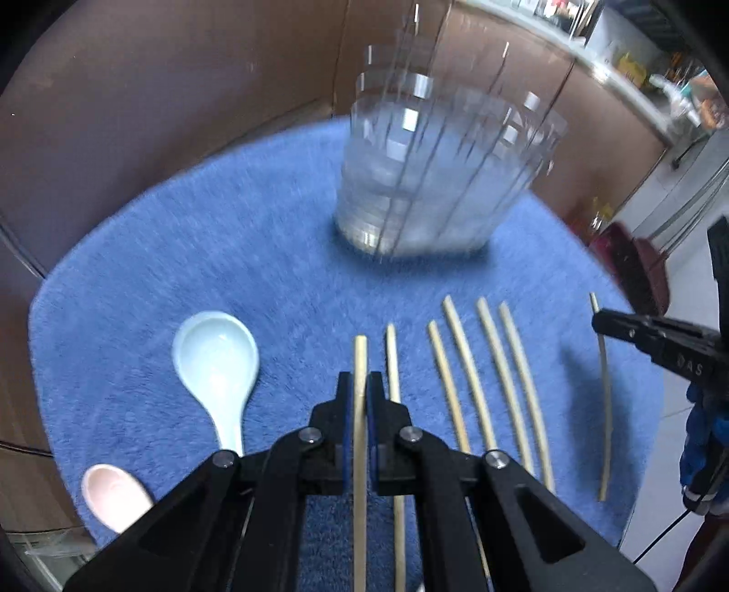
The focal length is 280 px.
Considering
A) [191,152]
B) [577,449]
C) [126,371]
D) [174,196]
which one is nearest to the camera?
[126,371]

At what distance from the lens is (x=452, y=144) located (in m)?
0.123

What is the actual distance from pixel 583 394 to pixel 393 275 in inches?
7.94

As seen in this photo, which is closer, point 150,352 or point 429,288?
point 150,352

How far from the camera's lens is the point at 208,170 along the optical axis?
0.225m

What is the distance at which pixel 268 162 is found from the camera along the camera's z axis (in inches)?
9.46

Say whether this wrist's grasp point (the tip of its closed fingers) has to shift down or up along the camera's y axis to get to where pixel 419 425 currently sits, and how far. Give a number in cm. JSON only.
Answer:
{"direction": "down", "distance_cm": 3.6}

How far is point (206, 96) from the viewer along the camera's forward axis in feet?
0.766

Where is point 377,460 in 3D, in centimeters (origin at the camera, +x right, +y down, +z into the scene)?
(0.5, 4.5, 7.3)

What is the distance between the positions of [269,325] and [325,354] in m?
0.039

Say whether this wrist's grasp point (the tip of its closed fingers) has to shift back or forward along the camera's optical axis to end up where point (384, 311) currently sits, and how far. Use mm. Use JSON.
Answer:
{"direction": "forward", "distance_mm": 54}

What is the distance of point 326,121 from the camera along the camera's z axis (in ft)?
1.627

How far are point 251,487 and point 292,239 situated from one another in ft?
0.564

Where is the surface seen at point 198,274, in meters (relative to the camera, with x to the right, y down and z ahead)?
(-0.116, -0.023, 0.174)

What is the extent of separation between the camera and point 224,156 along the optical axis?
0.782 feet

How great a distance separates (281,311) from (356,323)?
0.157 feet

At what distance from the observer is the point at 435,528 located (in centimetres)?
4.5

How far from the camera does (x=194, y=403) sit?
0.135m

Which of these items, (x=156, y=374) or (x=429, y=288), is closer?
(x=156, y=374)

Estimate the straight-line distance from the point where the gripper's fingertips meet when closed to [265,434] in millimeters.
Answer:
64

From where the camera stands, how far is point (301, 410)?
14.6 cm

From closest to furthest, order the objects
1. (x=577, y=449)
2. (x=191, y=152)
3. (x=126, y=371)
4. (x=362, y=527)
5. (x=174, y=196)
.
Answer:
1. (x=362, y=527)
2. (x=126, y=371)
3. (x=577, y=449)
4. (x=174, y=196)
5. (x=191, y=152)

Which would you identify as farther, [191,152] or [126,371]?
[191,152]

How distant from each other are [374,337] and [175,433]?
13.8 centimetres

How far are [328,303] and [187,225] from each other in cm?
13.9

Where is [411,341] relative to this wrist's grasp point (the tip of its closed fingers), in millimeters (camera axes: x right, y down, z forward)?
(33, -12, 47)

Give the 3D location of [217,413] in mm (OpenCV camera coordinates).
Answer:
(-78, 58, 129)
